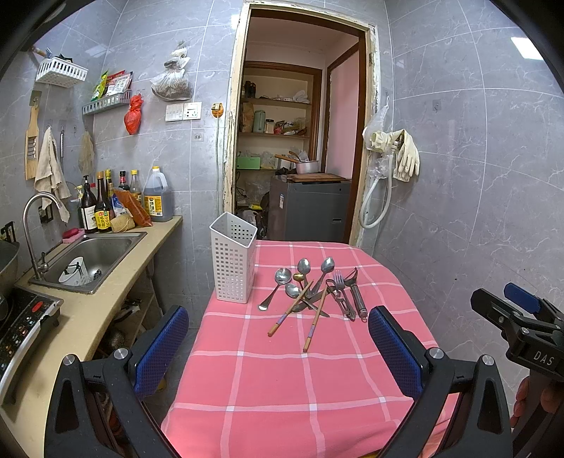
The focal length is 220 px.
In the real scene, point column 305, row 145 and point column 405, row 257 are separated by 1731 mm, point to point.
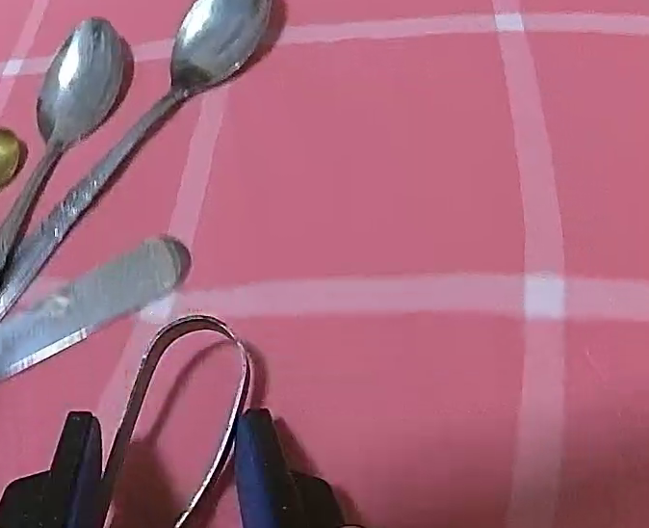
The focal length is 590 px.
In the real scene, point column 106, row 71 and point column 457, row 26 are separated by 124 mm, point to point.
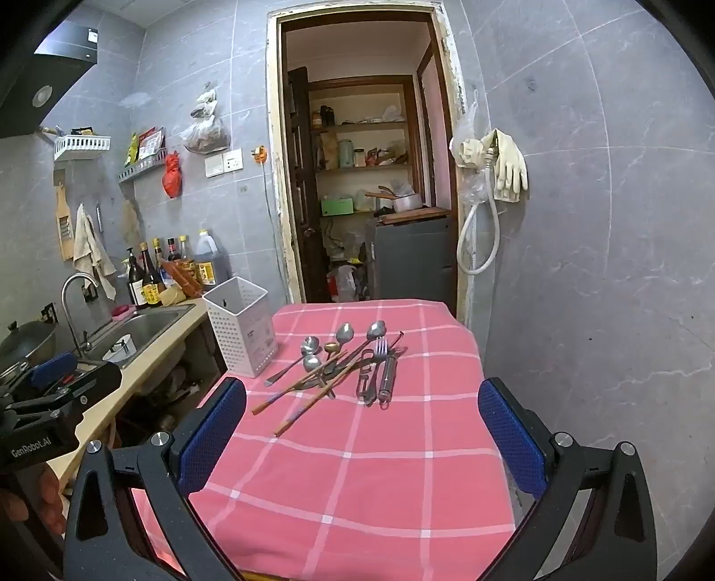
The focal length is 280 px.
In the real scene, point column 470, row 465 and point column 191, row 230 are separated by 1234 mm, point to point.
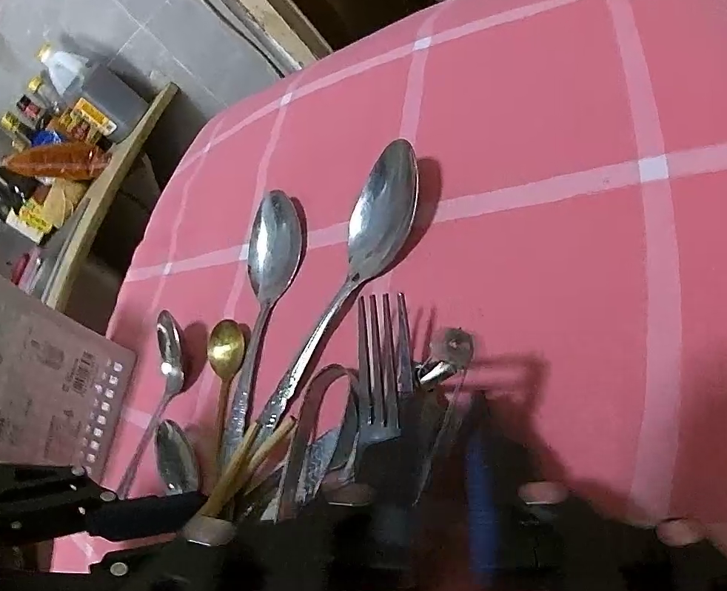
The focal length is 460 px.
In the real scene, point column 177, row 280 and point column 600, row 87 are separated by 264 mm, point to point.
